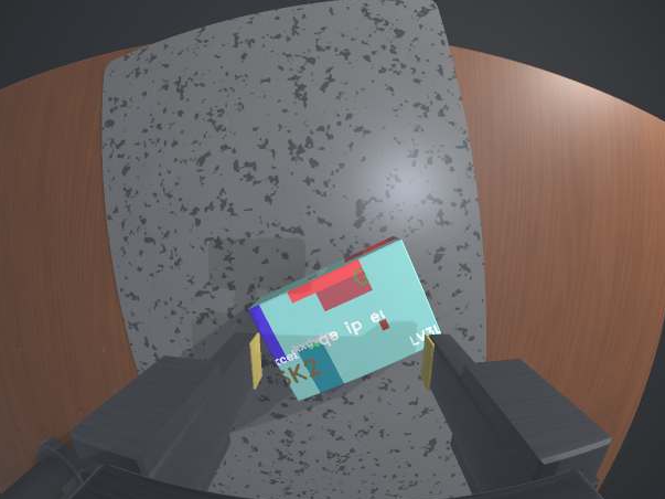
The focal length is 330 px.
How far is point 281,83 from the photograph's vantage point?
219mm

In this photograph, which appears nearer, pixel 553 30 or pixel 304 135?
pixel 304 135

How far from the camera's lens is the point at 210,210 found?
0.23 metres

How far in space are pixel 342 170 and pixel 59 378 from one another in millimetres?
353

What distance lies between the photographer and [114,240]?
233mm

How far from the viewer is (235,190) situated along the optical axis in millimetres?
227

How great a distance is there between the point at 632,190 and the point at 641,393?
0.23m

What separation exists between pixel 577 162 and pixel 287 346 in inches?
10.48

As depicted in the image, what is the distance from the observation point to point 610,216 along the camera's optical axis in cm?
22.0

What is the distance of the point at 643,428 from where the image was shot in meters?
0.97

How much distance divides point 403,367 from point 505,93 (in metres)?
0.23

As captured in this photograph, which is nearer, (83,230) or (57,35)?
(83,230)

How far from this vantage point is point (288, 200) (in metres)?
0.23

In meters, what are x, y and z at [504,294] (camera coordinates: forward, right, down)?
(0.229, 0.131, 0.034)

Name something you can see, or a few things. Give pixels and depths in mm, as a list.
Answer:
- box (346,319): 196 mm

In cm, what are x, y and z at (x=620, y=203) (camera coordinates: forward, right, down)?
(21.9, 25.8, -4.2)

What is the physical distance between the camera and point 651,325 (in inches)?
8.95

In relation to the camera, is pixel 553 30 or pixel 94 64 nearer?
pixel 94 64
